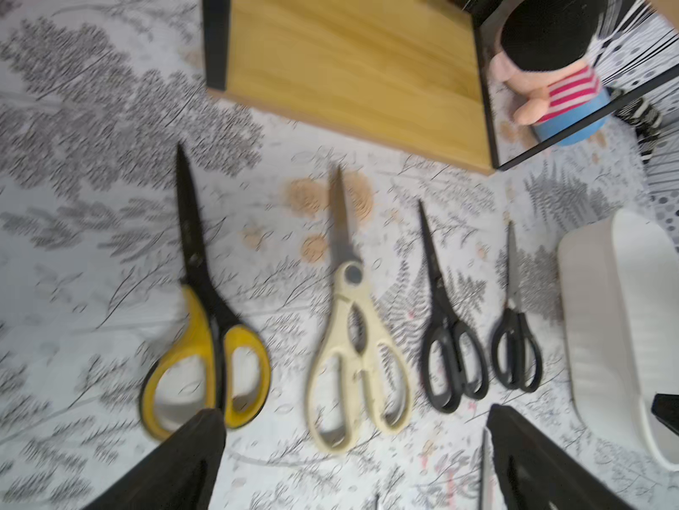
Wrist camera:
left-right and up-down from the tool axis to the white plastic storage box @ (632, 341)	Right 11 in / down 4 in.
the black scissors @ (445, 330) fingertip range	7 in.
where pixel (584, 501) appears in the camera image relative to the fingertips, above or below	Below.
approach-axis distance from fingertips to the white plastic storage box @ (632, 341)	6 in.
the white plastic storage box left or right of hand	Right.
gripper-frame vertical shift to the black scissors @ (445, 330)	Down 3 in.
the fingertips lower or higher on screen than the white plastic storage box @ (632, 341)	Lower.
